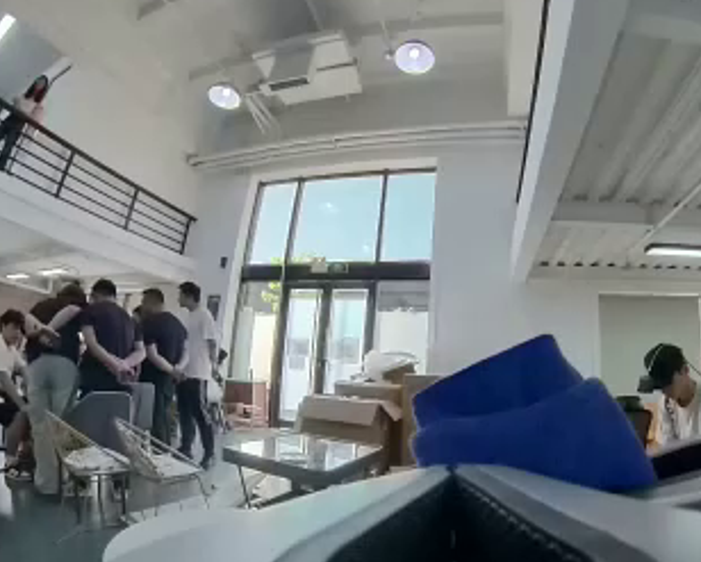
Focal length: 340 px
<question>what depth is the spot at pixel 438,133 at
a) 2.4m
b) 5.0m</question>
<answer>b</answer>
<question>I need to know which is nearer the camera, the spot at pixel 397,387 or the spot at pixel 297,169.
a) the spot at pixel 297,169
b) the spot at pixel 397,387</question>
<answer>b</answer>
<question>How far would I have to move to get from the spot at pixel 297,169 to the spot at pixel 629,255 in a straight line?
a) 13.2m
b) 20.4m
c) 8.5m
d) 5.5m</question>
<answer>d</answer>
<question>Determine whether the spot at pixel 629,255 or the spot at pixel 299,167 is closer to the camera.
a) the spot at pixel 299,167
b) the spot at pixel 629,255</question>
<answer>b</answer>
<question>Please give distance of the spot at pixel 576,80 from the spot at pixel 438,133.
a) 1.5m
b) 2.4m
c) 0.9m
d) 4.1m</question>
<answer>d</answer>
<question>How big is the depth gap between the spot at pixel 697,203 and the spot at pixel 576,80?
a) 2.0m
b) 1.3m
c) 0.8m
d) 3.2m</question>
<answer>c</answer>
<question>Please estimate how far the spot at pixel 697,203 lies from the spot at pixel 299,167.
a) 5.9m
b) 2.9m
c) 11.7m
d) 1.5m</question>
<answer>a</answer>
